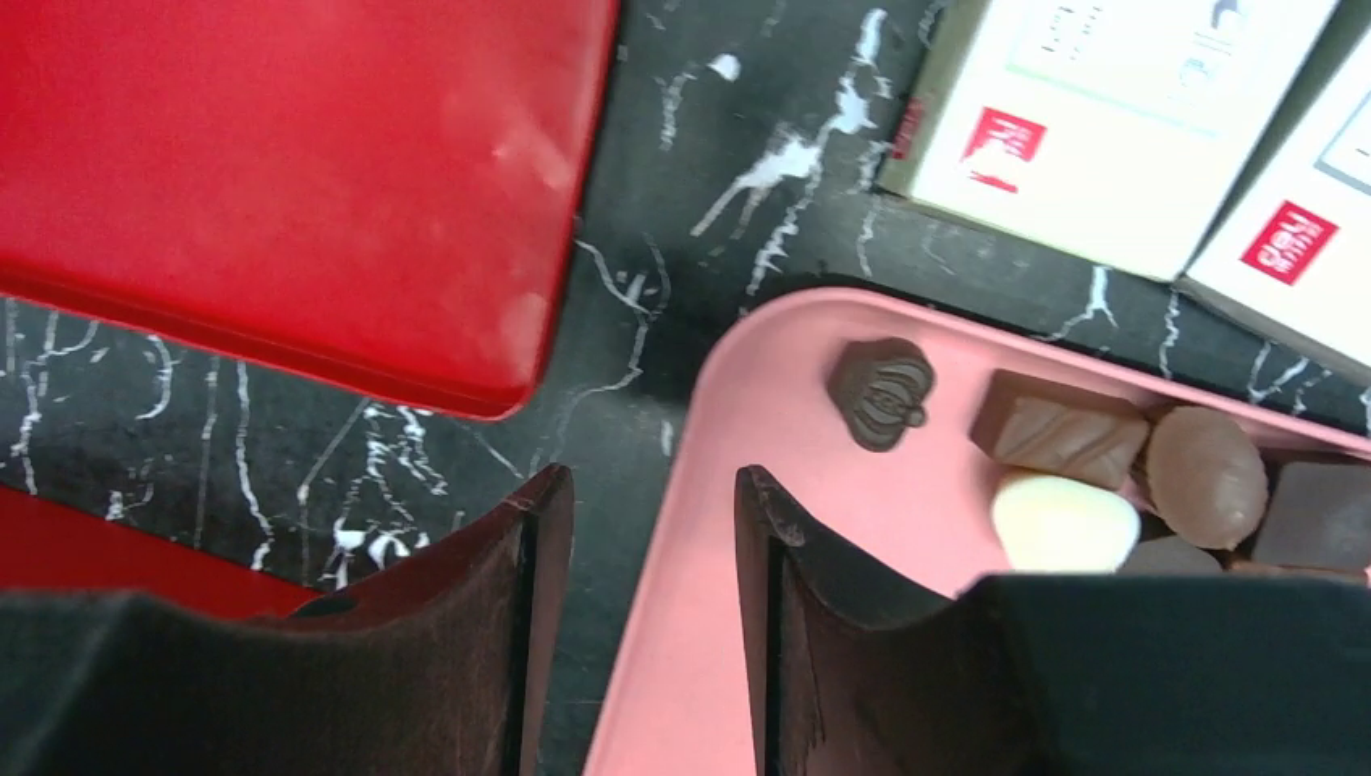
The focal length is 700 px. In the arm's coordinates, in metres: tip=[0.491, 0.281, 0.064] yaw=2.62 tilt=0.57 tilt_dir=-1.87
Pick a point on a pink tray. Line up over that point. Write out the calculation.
Pink tray: pixel (763, 416)
Spot straight below the gripper: (678, 408)
Offset right in the image: about 0.023 m
Offset up in the image: about 0.000 m
Image right, in the arm's axes = (cos(yaw), sin(yaw)) = (cos(2.62), sin(2.62)) = (-0.867, 0.498)
Image up, in the arm's axes = (-sin(yaw), cos(yaw)) = (-0.498, -0.867)
Move = offset right * image right + offset up * image up = 0.023 * (-0.867, 0.498) + 0.000 * (-0.498, -0.867) = (-0.020, 0.011) m
Target = tip + move = (0.491, 0.281) + (-0.020, 0.011) = (0.471, 0.292) m
Length of the move = sqrt((-0.020)^2 + 0.011^2) = 0.023 m
Lined up before the move (within 0.02 m)? 0.023 >= 0.02, so no
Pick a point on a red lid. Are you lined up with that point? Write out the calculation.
Red lid: pixel (293, 165)
Spot straight below the gripper: (678, 408)
Offset right in the image: about -0.099 m
Offset up in the image: about 0.063 m
Image right, in the arm's axes = (cos(yaw), sin(yaw)) = (cos(2.62), sin(2.62)) = (-0.867, 0.498)
Image up, in the arm's axes = (-sin(yaw), cos(yaw)) = (-0.498, -0.867)
Move = offset right * image right + offset up * image up = -0.099 * (-0.867, 0.498) + 0.063 * (-0.498, -0.867) = (0.054, -0.104) m
Target = tip + move = (0.491, 0.281) + (0.054, -0.104) = (0.545, 0.177) m
Length of the move = sqrt(0.054^2 + (-0.104)^2) = 0.117 m
Lined up (within 0.02 m)? 0.117 >= 0.02, so no
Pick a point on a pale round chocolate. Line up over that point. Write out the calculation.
Pale round chocolate: pixel (1206, 472)
Spot straight below the gripper: (678, 408)
Offset right in the image: about 0.128 m
Offset up in the image: about -0.005 m
Image right, in the arm's axes = (cos(yaw), sin(yaw)) = (cos(2.62), sin(2.62)) = (-0.867, 0.498)
Image up, in the arm's axes = (-sin(yaw), cos(yaw)) = (-0.498, -0.867)
Move = offset right * image right + offset up * image up = 0.128 * (-0.867, 0.498) + (-0.005) * (-0.498, -0.867) = (-0.108, 0.068) m
Target = tip + move = (0.491, 0.281) + (-0.108, 0.068) = (0.383, 0.349) m
Length of the move = sqrt((-0.108)^2 + 0.068^2) = 0.128 m
Lined up before the move (within 0.02 m)? 0.128 >= 0.02, so no
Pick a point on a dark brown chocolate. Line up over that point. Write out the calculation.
Dark brown chocolate: pixel (1059, 429)
Spot straight below the gripper: (678, 408)
Offset right in the image: about 0.094 m
Offset up in the image: about 0.003 m
Image right, in the arm's axes = (cos(yaw), sin(yaw)) = (cos(2.62), sin(2.62)) = (-0.867, 0.498)
Image up, in the arm's axes = (-sin(yaw), cos(yaw)) = (-0.498, -0.867)
Move = offset right * image right + offset up * image up = 0.094 * (-0.867, 0.498) + 0.003 * (-0.498, -0.867) = (-0.083, 0.044) m
Target = tip + move = (0.491, 0.281) + (-0.083, 0.044) = (0.408, 0.325) m
Length of the move = sqrt((-0.083)^2 + 0.044^2) = 0.094 m
Lined up before the move (within 0.02 m)? 0.094 >= 0.02, so no
